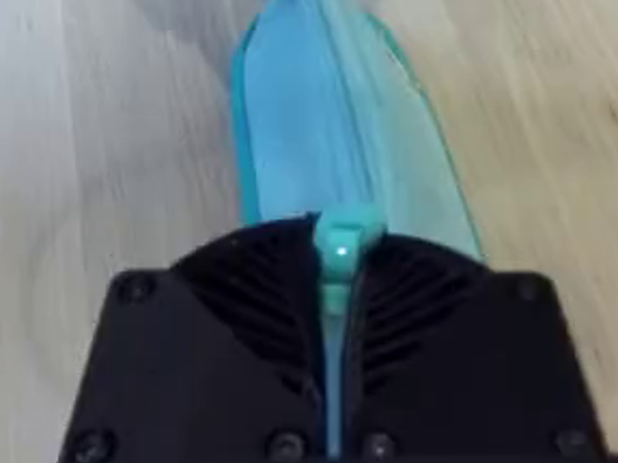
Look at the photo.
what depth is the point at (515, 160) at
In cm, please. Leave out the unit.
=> 33.6
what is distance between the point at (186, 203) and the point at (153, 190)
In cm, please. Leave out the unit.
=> 1.6
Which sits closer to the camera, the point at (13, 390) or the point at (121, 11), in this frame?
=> point at (13, 390)
